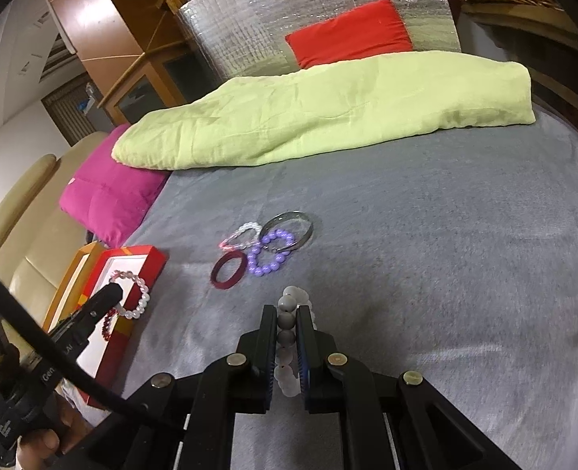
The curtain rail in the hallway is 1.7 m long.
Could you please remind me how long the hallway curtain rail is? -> 1.7 m
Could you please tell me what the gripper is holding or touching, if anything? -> A string of white beads.
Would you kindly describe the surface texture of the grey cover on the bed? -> The grey cover looks softly wrinkled, with small creases across it.
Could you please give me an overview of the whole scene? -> The photo looks across a bed with a grey cover, where several bracelets and strings of beads are lying. A pale yellow-green bedding roll and a red cushion are at the far end, with a bright pink cushion to the left. Black gripper parts are visible in the foreground, and there is a red-edged box on the left.
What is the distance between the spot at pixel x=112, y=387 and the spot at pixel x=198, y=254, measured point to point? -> 9.1in
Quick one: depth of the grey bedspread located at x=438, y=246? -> 7.2in
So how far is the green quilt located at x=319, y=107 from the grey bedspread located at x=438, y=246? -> 11.1in
